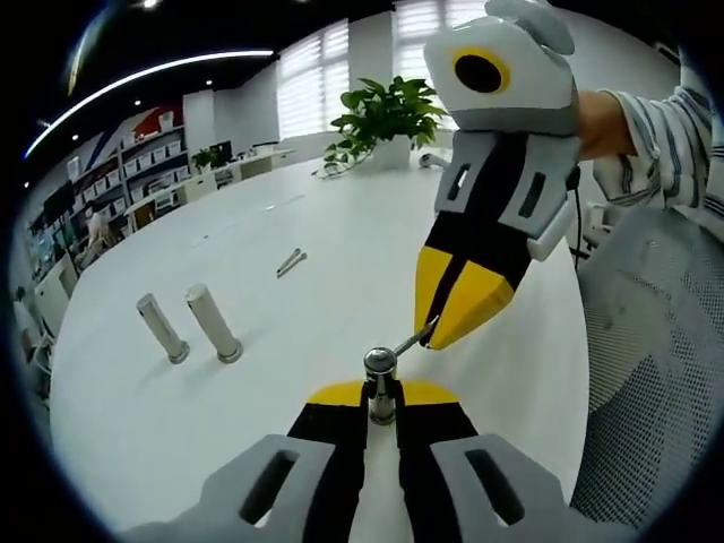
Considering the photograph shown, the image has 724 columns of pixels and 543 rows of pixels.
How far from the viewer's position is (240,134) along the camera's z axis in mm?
3923

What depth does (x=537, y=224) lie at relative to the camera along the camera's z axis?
3.24 inches

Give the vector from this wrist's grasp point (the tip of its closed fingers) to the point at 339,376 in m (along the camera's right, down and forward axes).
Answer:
(-0.030, 0.011, 0.041)

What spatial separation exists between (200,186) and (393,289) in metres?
2.865

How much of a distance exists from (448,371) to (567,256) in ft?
0.951

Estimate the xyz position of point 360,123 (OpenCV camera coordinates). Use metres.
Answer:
(-0.060, -0.510, 0.685)

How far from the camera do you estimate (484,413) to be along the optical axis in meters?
0.125

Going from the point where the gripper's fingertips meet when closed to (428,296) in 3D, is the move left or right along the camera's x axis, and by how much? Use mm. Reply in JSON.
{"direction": "right", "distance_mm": 21}

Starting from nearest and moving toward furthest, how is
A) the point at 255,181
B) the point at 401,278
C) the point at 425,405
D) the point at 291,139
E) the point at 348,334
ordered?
the point at 425,405
the point at 348,334
the point at 401,278
the point at 255,181
the point at 291,139

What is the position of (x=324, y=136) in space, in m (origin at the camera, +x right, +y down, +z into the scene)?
(-0.769, -1.997, 2.943)

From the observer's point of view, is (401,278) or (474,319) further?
(401,278)

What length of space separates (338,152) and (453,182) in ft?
2.386

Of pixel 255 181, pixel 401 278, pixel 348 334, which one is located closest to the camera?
pixel 348 334

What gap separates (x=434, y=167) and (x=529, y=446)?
907mm

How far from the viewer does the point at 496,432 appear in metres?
0.112

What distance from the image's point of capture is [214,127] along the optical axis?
335.9 centimetres

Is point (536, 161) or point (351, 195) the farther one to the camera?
point (351, 195)

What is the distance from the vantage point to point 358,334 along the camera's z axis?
0.620 feet

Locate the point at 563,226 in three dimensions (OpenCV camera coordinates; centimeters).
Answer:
(8.1, -2.1, 7.9)

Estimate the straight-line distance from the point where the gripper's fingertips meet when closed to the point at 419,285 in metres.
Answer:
0.057

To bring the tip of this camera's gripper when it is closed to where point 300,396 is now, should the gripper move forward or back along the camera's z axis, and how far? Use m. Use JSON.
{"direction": "forward", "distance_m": 0.026}

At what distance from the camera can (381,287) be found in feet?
0.779

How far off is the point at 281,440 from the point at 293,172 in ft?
3.327

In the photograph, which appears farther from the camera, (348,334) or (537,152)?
(348,334)

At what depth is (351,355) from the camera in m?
0.171

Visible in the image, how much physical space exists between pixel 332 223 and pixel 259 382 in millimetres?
286

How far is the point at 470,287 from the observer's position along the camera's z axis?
0.325 feet
